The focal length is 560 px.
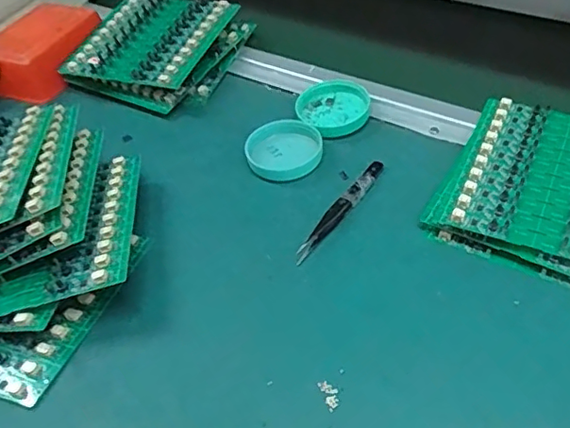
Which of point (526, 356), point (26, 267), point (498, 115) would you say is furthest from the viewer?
point (498, 115)

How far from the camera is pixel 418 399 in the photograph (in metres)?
0.319

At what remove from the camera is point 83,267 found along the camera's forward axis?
0.382 m

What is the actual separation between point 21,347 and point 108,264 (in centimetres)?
8.0

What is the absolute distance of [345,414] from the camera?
1.056 ft

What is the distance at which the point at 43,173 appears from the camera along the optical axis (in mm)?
403

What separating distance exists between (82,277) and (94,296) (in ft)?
0.124

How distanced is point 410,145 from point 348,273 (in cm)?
14.7

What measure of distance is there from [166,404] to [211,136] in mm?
253

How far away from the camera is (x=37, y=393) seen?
0.364 metres

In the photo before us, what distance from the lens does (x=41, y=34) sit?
61.0 cm

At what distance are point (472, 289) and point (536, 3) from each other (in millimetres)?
364

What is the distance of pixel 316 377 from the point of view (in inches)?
13.38

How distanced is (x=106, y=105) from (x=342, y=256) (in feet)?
0.980

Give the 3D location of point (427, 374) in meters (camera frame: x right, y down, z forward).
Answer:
(0.085, 0.096, 0.328)

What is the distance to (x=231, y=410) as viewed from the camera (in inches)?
13.12

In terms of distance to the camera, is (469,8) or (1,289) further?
(469,8)

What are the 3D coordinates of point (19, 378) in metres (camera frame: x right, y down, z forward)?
(-0.165, 0.103, 0.366)

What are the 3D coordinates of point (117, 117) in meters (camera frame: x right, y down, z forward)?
(-0.155, -0.090, 0.538)

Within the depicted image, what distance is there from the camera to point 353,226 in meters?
0.418

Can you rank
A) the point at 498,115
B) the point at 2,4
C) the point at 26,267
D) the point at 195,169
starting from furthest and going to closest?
the point at 2,4
the point at 195,169
the point at 498,115
the point at 26,267

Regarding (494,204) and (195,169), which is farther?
(195,169)

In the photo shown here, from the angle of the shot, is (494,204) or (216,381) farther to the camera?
(494,204)
